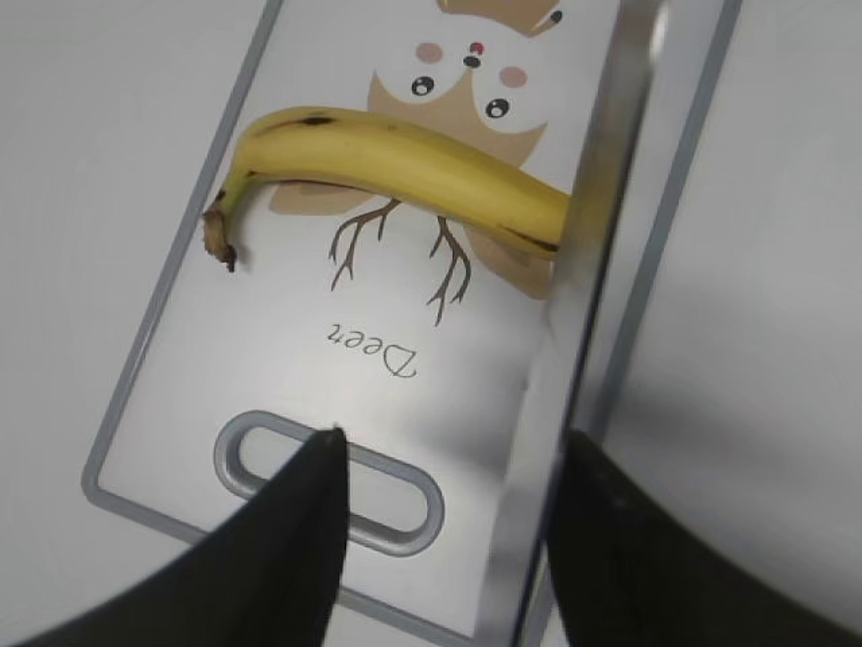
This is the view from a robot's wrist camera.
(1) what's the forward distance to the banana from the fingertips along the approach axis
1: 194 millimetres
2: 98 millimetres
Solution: 1: 194 millimetres
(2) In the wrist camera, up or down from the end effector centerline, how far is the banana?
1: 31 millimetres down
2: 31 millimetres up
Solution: 2: 31 millimetres up
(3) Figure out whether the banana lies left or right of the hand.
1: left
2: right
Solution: 1: left
